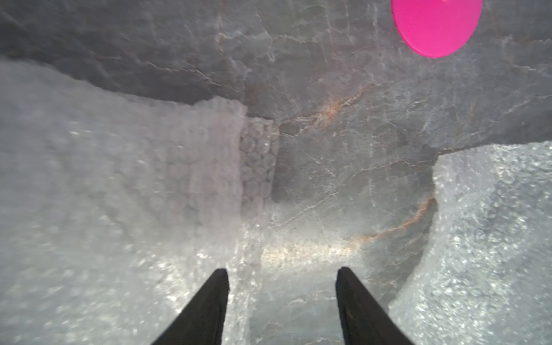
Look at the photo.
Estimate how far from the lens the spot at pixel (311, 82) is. 134 mm
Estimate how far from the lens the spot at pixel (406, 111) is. 149 mm
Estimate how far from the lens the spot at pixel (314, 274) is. 155 mm
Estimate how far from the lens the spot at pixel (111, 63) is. 114 mm
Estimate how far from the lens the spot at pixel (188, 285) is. 126 mm
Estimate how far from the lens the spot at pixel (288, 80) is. 132 mm
